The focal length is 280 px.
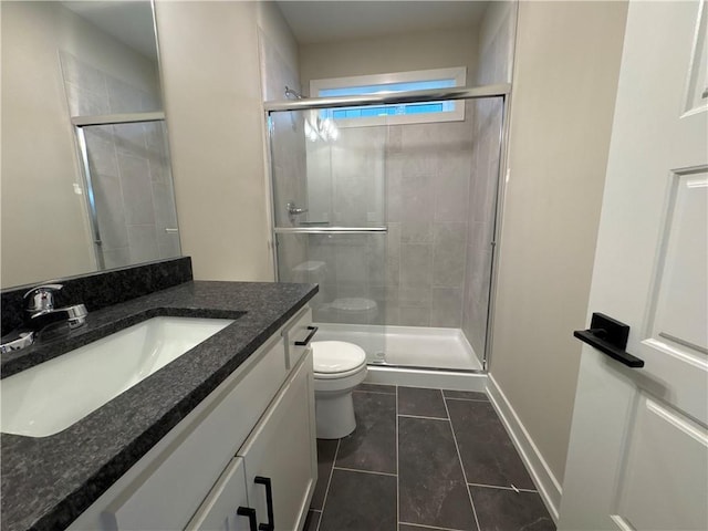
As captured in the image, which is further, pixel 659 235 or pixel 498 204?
pixel 498 204

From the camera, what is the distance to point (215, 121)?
136cm

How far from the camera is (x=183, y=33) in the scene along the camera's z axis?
1.17 m

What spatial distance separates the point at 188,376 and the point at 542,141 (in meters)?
1.59

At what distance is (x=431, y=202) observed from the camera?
2.64 metres

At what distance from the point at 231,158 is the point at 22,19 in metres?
0.86

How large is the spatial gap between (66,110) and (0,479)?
0.88m

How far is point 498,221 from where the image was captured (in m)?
1.82

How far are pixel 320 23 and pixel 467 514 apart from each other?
10.5ft

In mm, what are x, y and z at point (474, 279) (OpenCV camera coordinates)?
(1000, 115, 2375)

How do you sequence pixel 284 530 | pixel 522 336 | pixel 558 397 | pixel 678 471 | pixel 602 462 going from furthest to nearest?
pixel 522 336 > pixel 558 397 > pixel 284 530 > pixel 602 462 > pixel 678 471

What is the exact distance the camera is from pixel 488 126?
2.07 meters

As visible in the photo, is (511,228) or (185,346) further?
(511,228)

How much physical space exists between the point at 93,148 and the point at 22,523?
37.2 inches

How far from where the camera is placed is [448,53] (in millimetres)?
2385

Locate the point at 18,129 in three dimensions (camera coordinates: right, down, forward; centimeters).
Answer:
(-77, -31, 66)

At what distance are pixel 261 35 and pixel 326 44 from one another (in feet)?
3.01

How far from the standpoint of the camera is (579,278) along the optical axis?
1010 mm

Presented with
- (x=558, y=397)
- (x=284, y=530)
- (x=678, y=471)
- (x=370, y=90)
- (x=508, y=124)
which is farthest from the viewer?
(x=370, y=90)

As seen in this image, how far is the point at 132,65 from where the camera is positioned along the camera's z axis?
99 centimetres

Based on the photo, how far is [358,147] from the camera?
2.36 meters

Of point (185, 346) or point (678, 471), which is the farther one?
point (185, 346)

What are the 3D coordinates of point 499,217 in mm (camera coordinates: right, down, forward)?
(927, -307, 1815)
